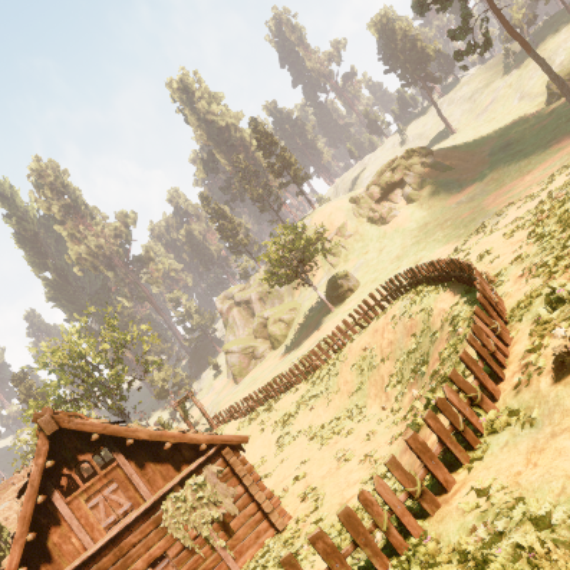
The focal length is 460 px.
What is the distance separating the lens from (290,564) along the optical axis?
746 centimetres

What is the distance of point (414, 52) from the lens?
80382 mm

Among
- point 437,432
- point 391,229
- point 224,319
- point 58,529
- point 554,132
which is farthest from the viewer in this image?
point 224,319

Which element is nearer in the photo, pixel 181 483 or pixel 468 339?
pixel 468 339

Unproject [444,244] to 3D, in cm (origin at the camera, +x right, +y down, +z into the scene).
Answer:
(1376, -334, 3969)

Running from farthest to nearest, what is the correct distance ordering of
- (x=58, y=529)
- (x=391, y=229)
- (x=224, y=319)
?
1. (x=224, y=319)
2. (x=391, y=229)
3. (x=58, y=529)

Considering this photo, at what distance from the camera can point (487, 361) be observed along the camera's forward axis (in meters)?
10.0

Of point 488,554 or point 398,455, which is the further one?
point 398,455

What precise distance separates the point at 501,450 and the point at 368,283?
1517 inches

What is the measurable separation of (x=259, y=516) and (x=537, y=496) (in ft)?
36.6

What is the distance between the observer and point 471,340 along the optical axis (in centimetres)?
1002

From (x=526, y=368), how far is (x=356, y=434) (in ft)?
36.6

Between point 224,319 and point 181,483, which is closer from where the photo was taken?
point 181,483

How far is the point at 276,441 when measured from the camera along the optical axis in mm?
26837

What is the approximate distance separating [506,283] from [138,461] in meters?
13.3

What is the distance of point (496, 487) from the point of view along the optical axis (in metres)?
7.30

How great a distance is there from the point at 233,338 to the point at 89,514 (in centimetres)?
5785

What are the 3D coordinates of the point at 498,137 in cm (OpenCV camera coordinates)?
(2625, -1794, 5694)

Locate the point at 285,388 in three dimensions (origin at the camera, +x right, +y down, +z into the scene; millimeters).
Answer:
(8, 7447, 32371)

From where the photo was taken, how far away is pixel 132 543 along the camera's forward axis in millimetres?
13991

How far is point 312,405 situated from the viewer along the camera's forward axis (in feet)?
86.9

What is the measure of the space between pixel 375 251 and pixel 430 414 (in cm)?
4672

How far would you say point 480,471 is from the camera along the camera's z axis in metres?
8.03
